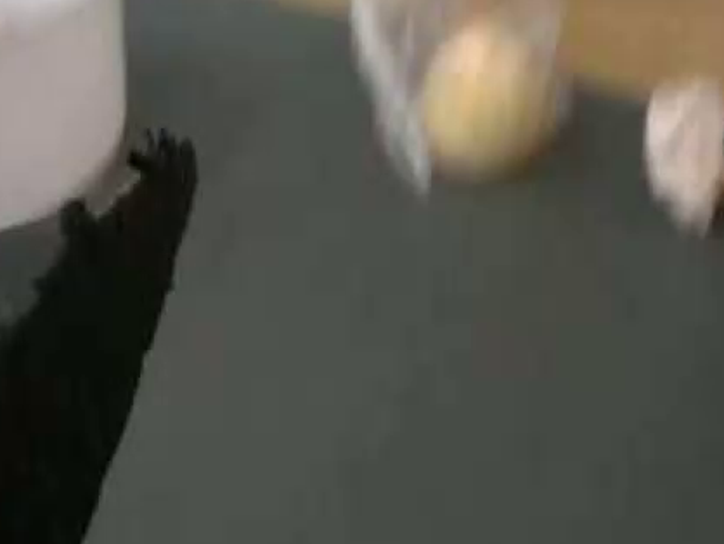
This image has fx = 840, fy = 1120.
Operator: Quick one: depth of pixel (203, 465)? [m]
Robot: ~0.354 metres
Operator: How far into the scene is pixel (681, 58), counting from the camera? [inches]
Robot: ~21.3 inches
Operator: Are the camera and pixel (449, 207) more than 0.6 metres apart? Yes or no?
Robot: no
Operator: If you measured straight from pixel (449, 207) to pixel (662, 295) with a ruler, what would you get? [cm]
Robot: ~11.7 centimetres
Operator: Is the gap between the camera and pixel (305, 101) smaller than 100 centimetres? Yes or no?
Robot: yes
